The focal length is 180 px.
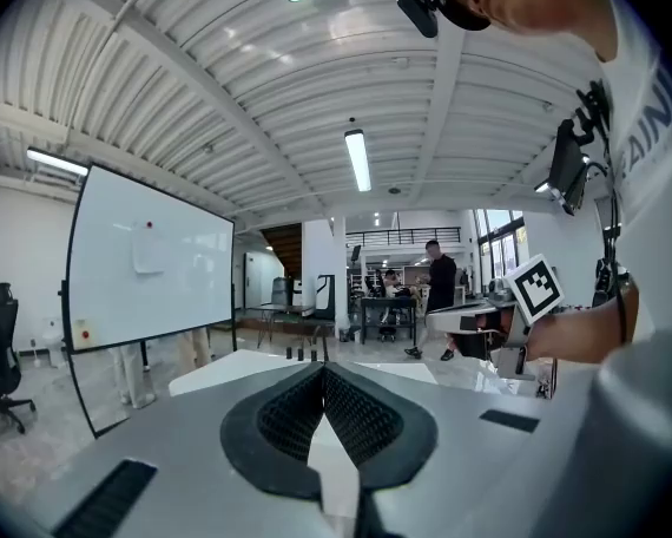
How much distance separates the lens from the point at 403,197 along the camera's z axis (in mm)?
3555

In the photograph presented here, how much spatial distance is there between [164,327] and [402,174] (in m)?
3.536

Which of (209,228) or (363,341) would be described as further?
(363,341)

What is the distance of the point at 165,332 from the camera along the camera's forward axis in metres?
0.774

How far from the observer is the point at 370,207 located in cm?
370.6

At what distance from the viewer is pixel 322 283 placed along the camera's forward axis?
14.035 feet

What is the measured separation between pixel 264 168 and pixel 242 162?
356 mm

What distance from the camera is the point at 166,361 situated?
1.860 m

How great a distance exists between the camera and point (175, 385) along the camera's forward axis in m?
0.685

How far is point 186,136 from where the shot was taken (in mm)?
1444

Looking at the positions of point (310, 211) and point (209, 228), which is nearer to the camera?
point (209, 228)

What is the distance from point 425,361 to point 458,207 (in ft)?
10.222

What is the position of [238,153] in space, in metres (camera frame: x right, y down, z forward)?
(-1.310, -1.608, 2.013)

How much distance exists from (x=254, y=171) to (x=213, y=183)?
0.849 meters

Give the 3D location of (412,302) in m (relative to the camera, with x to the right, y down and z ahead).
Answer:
(1.353, 0.588, 3.025)

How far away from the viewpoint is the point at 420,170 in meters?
2.458

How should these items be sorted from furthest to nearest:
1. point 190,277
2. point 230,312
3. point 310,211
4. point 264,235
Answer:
point 264,235, point 310,211, point 230,312, point 190,277

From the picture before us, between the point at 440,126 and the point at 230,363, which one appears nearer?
the point at 230,363

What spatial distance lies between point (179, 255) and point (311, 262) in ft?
11.743

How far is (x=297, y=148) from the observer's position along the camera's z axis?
6.881 ft

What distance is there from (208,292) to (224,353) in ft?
6.756

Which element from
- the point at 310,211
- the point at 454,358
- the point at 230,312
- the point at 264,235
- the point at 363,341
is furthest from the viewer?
the point at 264,235

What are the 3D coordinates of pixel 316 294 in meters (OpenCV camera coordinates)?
(-0.477, 0.628, 4.341)
